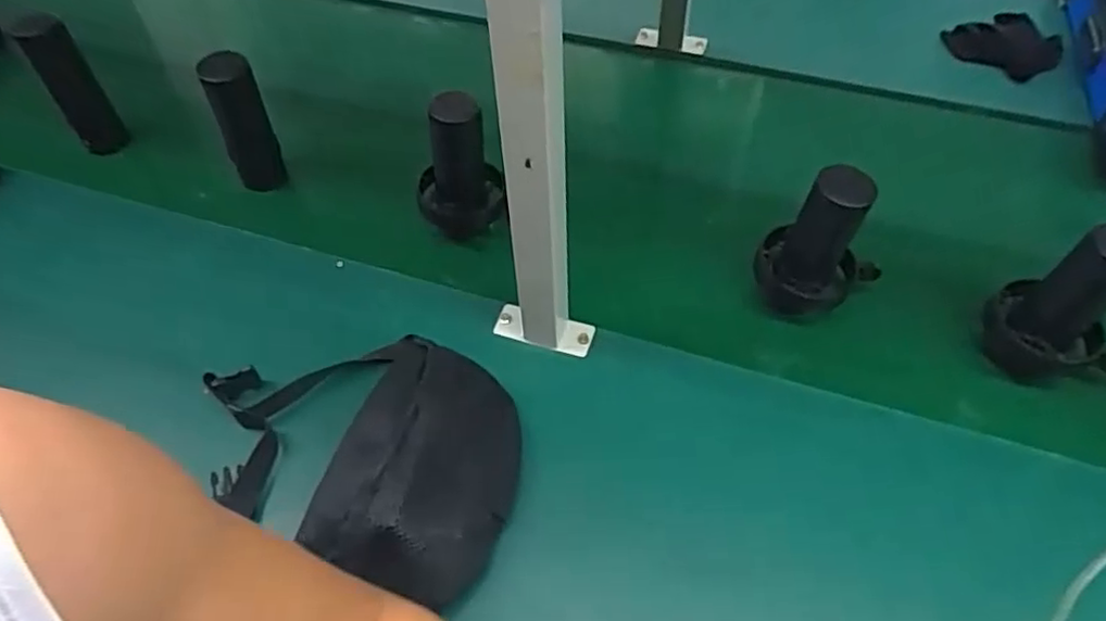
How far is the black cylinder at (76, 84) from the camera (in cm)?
87.3
